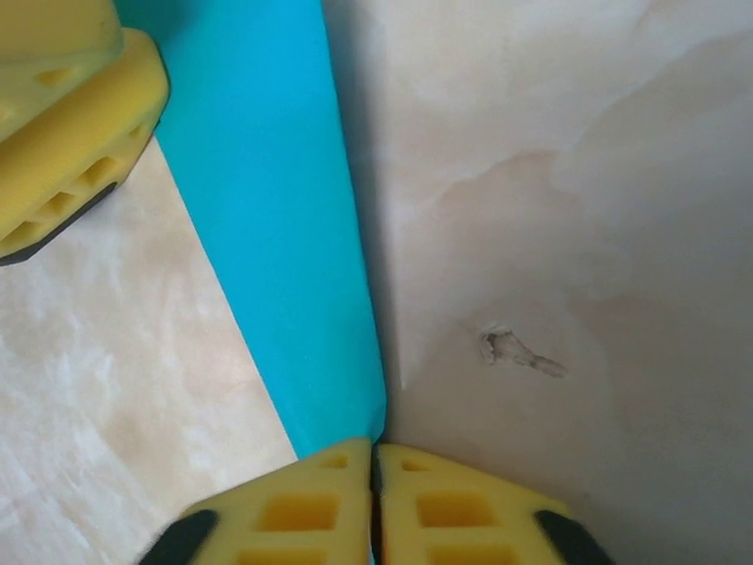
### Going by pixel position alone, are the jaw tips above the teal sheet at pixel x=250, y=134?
no

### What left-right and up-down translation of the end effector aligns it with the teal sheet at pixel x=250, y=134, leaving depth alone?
left 26 mm and up 60 mm

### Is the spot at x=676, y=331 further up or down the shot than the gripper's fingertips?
up

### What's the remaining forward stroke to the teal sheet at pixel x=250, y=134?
30 mm

